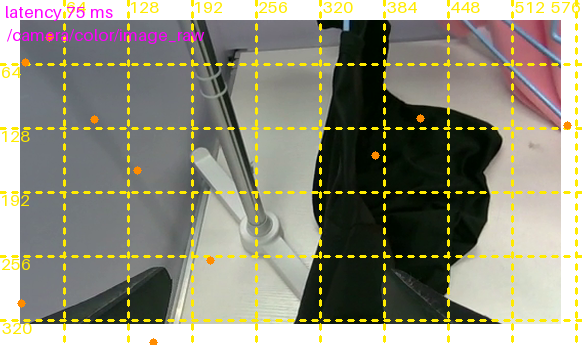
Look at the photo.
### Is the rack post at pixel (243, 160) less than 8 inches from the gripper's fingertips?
no

